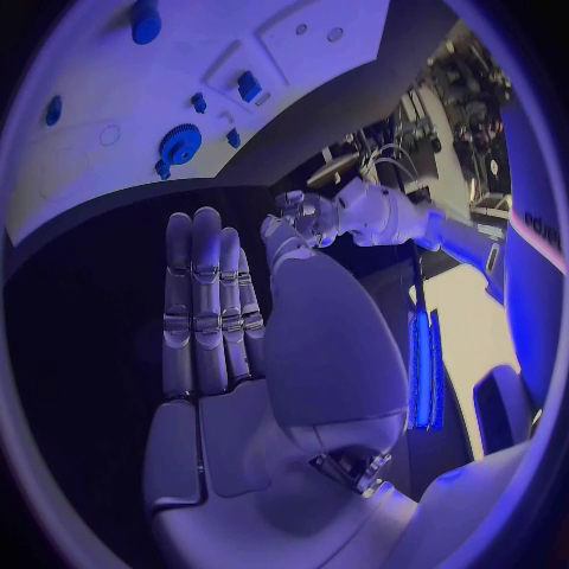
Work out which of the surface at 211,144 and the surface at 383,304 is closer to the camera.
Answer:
The surface at 211,144.
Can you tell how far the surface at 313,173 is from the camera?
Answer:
Around 1580 mm.
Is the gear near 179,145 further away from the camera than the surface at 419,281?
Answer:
No.
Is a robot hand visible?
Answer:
Yes, it is.
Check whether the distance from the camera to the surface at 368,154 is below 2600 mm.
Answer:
Yes.
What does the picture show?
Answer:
A fisheye view of a robot's hand with jointed fingers near a white surface holding blue parts, with another robotic hand and arm and a cluttered area beyond.
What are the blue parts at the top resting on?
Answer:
A white board or tabletop.
